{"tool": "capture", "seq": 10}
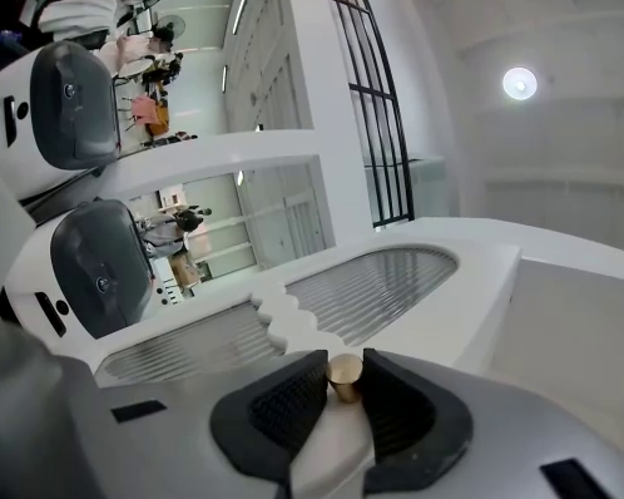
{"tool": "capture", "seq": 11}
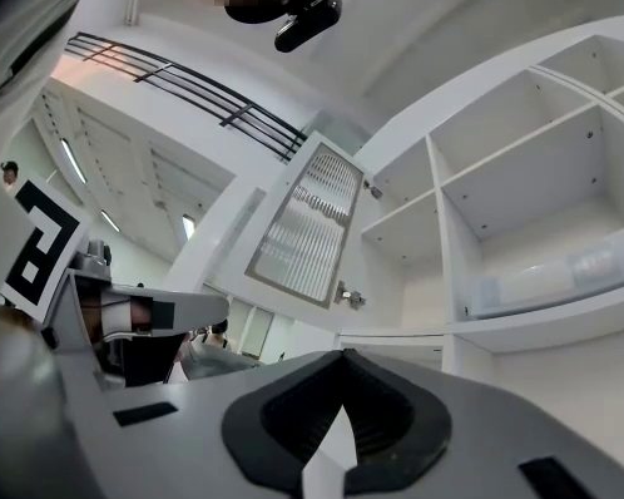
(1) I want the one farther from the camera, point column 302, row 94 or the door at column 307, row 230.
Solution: As for point column 302, row 94 and the door at column 307, row 230, the farther away is point column 302, row 94.
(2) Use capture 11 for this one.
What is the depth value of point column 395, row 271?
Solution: Point column 395, row 271 lies at roughly 0.61 meters from the camera.
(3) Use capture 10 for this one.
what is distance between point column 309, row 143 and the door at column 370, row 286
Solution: The distance from point column 309, row 143 to the door at column 370, row 286 is 1.48 meters.
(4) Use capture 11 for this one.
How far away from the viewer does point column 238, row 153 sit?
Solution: Point column 238, row 153 appears at a camera distance of 1.73 meters.
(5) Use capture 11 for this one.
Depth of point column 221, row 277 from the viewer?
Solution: Point column 221, row 277 is at a depth of 0.37 meters.
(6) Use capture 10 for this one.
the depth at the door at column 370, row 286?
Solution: The estimated depth of the door at column 370, row 286 from the camera is 0.22 meters.
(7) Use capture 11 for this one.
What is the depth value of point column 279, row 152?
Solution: The distance from the camera to point column 279, row 152 comes out to 2.25 meters.
